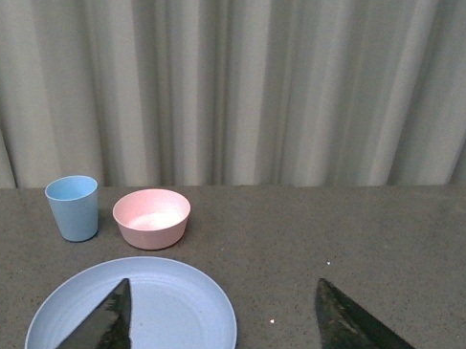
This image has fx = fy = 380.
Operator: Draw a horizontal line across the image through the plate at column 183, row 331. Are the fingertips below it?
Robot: no
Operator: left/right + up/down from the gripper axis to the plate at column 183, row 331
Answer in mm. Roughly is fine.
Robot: left 11 millimetres, then down 267 millimetres
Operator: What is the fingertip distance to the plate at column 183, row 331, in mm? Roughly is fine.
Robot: around 346 millimetres
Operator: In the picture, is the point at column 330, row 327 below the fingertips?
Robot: yes
